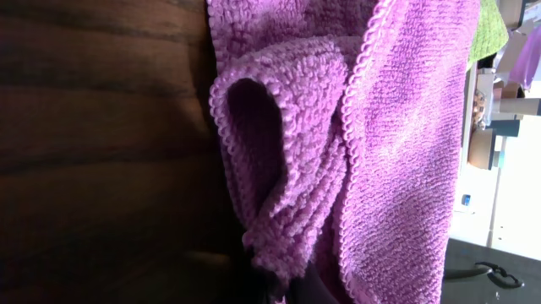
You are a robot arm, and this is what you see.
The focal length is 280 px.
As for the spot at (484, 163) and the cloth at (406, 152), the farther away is the spot at (484, 163).
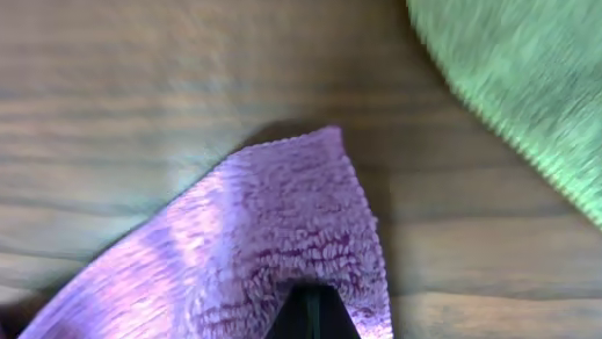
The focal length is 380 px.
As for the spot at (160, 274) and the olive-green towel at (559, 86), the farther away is the spot at (160, 274).
